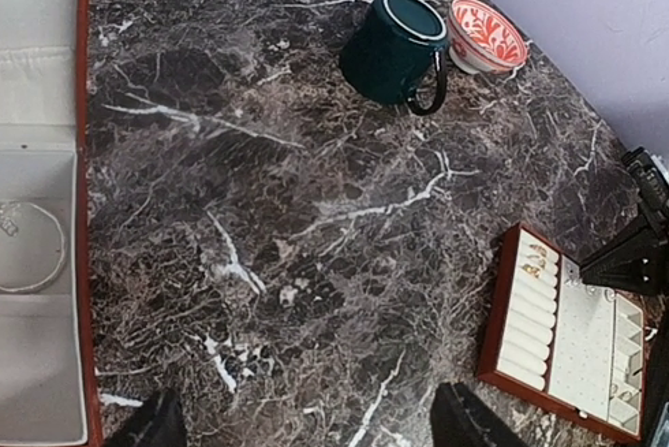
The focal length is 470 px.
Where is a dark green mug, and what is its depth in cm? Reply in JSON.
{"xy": [400, 38], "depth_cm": 40.6}
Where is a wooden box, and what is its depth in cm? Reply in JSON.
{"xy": [564, 339], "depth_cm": 35.2}
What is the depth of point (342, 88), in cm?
45.8
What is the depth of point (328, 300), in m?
0.331
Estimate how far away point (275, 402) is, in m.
0.277
